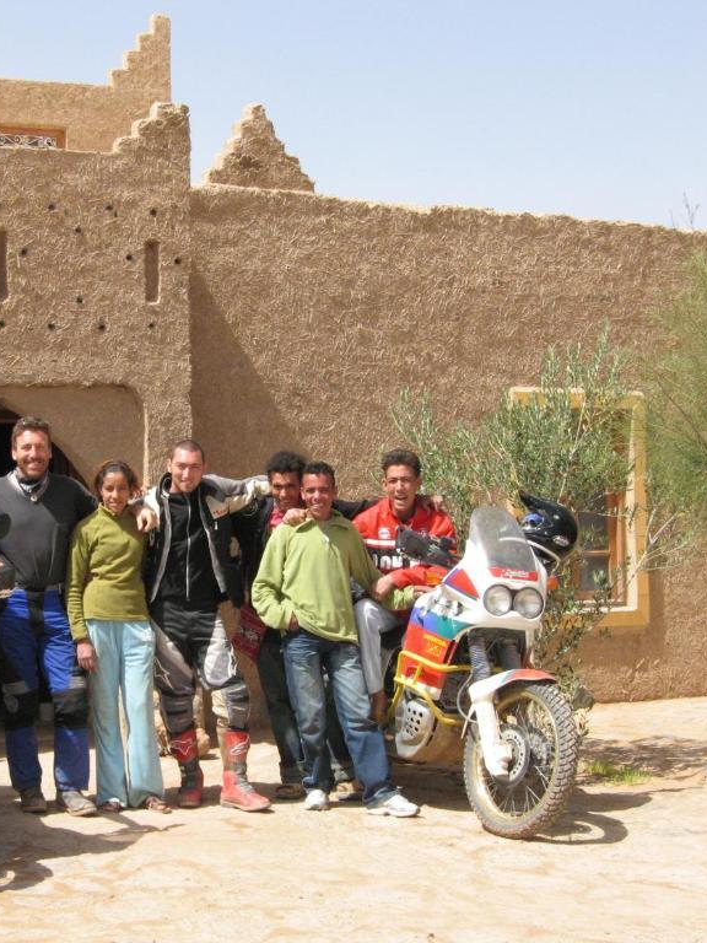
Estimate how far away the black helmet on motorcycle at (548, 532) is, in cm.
674.6
